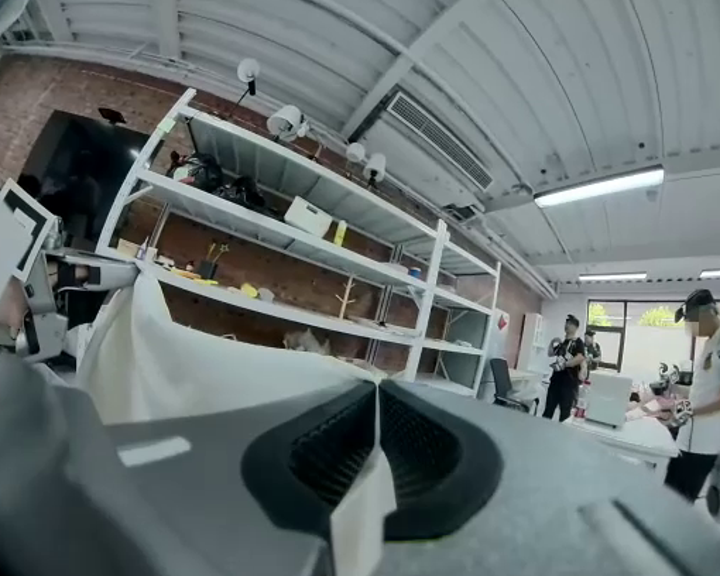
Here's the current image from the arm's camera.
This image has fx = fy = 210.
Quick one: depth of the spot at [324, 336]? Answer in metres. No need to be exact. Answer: 1.9
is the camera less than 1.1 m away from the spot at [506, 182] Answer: no
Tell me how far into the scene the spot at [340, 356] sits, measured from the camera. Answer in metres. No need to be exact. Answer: 1.9
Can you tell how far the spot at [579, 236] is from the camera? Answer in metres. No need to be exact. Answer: 2.1
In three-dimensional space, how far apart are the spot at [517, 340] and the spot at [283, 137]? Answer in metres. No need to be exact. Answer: 4.9
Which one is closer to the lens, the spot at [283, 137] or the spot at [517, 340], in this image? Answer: spot at [283, 137]
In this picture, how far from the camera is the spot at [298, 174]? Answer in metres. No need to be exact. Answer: 1.3
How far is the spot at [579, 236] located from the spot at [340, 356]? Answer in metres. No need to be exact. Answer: 3.6
